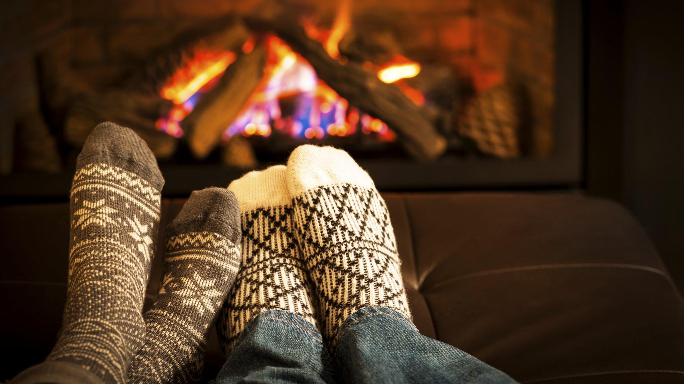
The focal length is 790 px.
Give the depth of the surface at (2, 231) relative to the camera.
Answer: The surface at (2, 231) sits 960 millimetres from the camera.
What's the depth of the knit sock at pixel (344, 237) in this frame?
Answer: The knit sock at pixel (344, 237) appears at a camera distance of 899 millimetres.
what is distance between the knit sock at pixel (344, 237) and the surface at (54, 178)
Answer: The distance separating the knit sock at pixel (344, 237) and the surface at (54, 178) is roughly 664 millimetres.
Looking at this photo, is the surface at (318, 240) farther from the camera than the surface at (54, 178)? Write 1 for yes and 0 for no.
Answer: 0
